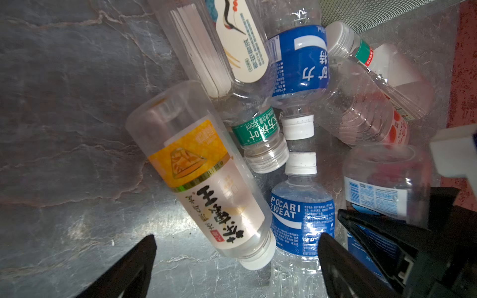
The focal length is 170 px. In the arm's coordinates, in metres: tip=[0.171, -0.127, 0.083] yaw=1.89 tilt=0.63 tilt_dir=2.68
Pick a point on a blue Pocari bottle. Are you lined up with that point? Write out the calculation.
Blue Pocari bottle: at (302, 204)
Where the gripper would land if lowered straight down: (219, 225)
Error right in the image ≈ 0.081 m
Error up in the image ≈ 0.001 m
Image right, in the arm's axes = (cos(yaw), sin(yaw)) = (cos(1.89), sin(1.89)) = (-0.314, 0.949)
Image up, in the arm's axes = (-sin(yaw), cos(yaw)) = (-0.949, -0.314)
Move = error right × image right + error up × image up = 0.081 × (-0.314, 0.949) + 0.001 × (-0.949, -0.314) = (-0.026, 0.077) m
Goal = tip + move = (0.171, -0.127) + (-0.026, 0.077) = (0.145, -0.050) m
Length of the move = √((-0.026)² + 0.077²) = 0.081 m
Lined up (within 0.02 m)? 0.081 ≥ 0.02, so no
